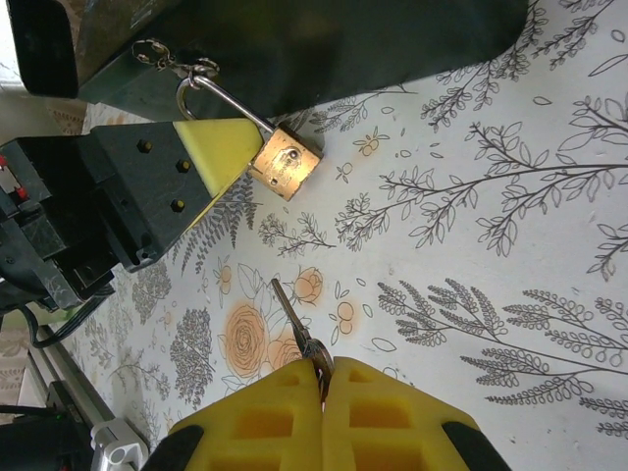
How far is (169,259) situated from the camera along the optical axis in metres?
0.294

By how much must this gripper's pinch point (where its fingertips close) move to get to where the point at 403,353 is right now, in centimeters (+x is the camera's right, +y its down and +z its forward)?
(3.1, 0.8, 4.8)

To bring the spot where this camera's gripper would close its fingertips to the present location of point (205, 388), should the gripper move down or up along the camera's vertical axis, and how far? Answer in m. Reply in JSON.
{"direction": "down", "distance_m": 0.057}

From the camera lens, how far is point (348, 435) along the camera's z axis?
0.198ft

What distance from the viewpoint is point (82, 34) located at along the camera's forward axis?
0.741ft

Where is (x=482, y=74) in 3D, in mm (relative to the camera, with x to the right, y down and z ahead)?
(59, -58, 136)

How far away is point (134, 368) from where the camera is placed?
310 mm

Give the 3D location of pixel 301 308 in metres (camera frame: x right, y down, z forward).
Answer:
(-0.007, 0.035, 0.183)

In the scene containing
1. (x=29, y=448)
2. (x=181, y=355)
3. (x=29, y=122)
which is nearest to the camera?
(x=29, y=122)

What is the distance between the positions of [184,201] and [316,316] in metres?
0.077

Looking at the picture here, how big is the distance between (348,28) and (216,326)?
17.8cm

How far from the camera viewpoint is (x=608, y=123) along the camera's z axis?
0.351 ft

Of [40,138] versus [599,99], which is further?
[40,138]

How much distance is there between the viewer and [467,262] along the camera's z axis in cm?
13.0

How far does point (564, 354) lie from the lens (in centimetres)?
10.6

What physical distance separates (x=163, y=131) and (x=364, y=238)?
0.094 metres

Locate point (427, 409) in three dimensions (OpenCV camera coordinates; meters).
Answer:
(0.019, 0.031, 0.067)

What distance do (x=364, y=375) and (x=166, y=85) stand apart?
171mm

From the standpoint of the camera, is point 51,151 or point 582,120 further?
point 51,151

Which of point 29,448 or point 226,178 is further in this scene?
point 29,448

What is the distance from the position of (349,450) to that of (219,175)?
0.426 feet

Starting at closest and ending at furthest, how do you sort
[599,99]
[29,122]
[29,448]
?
[599,99] < [29,122] < [29,448]

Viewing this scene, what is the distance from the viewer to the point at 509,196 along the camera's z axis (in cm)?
12.3

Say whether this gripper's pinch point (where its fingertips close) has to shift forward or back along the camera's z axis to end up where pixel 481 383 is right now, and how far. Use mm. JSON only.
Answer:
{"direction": "forward", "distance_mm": 27}

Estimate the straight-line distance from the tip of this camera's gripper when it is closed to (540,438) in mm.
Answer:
67

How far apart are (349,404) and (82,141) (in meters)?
0.155

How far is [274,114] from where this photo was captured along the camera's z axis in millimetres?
214
